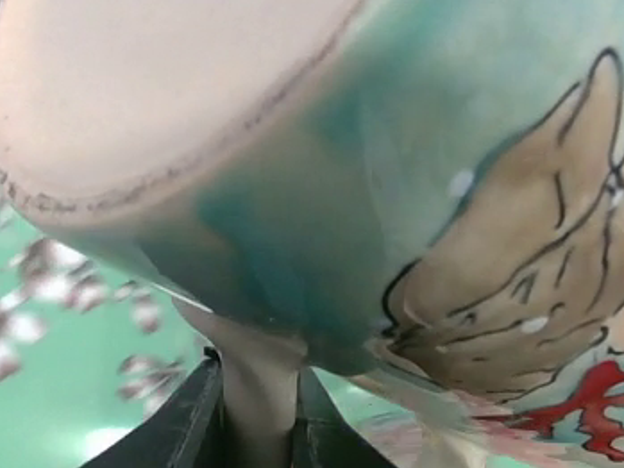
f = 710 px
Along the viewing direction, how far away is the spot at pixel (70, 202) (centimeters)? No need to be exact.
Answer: 8
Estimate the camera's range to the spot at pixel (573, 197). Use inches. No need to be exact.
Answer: 3
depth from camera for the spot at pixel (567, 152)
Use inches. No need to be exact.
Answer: 3
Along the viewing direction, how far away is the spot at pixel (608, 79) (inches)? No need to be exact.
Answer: 3
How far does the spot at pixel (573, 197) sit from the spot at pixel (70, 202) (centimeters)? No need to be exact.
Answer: 6
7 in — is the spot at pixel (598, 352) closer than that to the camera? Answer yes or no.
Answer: yes
